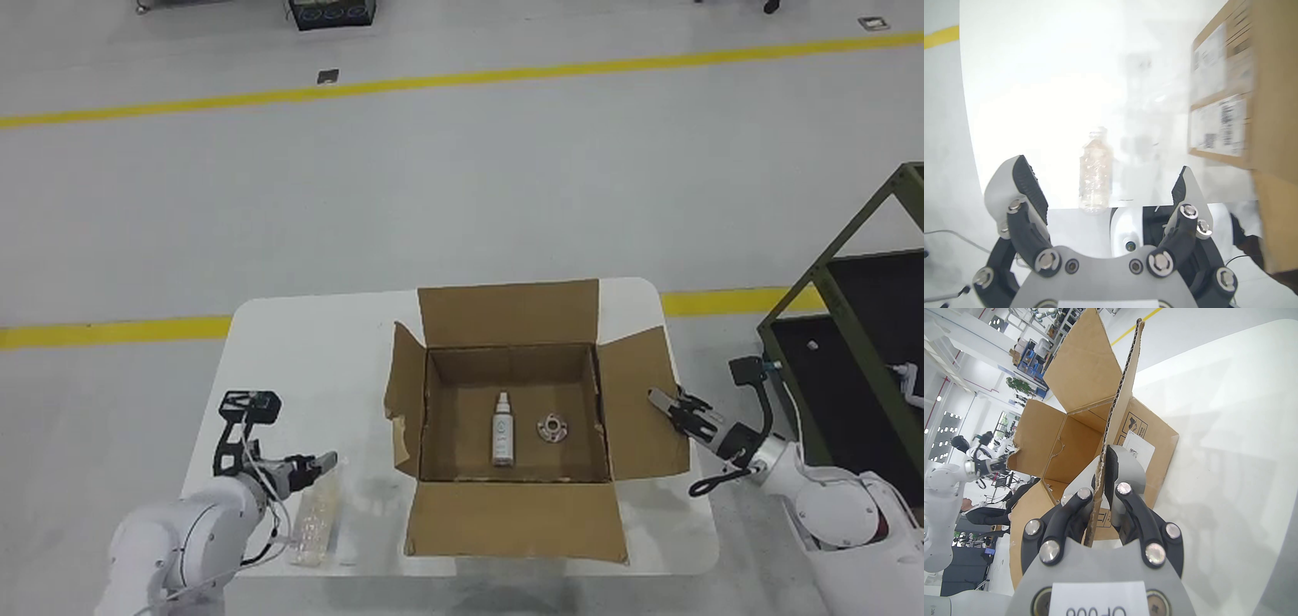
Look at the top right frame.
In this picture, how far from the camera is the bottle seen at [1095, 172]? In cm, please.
30.0
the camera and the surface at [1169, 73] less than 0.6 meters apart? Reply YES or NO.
YES.
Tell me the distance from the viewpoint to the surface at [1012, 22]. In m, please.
0.302
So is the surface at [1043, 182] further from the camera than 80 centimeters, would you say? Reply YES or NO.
NO.
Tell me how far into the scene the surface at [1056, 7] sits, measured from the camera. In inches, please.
11.8
